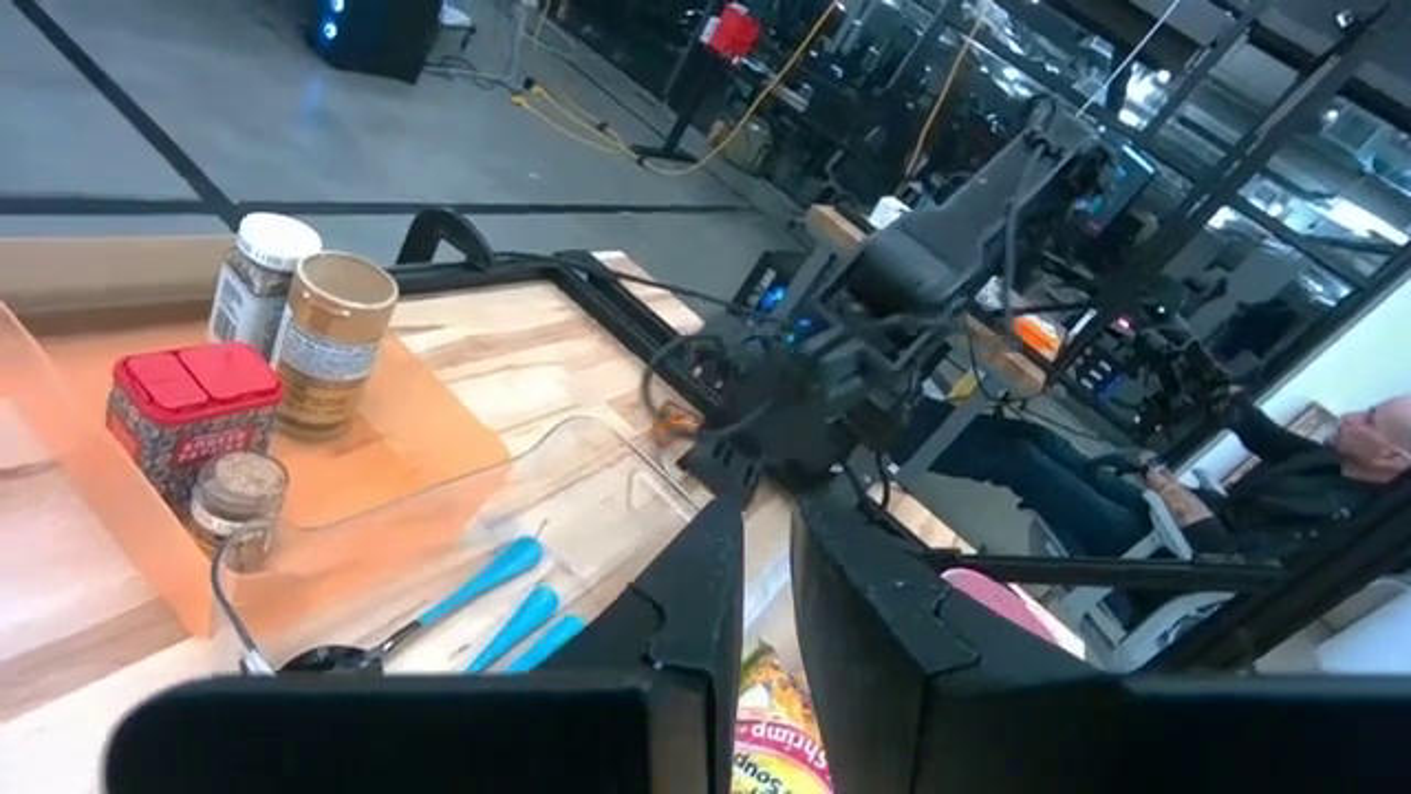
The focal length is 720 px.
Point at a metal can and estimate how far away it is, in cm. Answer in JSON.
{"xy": [340, 307], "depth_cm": 41.9}
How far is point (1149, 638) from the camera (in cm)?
188.2
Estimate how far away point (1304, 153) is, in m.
3.533
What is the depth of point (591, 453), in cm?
62.5
